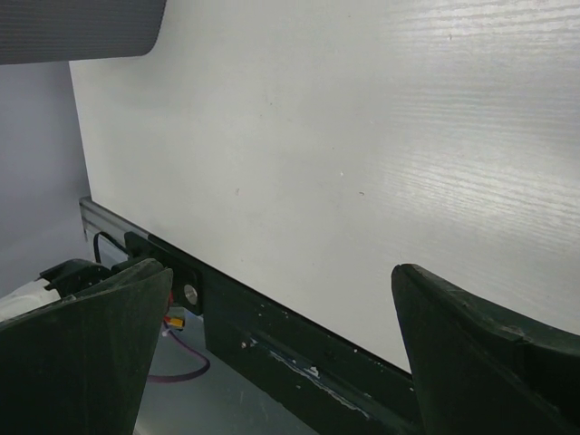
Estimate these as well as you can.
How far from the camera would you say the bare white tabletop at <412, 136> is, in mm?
roughly 273 millimetres

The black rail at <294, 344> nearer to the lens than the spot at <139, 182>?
yes

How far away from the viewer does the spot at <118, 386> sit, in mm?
roughly 105 millimetres

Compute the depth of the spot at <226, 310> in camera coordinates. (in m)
roughly 0.497 metres

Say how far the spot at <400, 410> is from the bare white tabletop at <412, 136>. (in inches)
roughly 9.4 inches

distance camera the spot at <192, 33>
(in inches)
roughly 15.9 inches

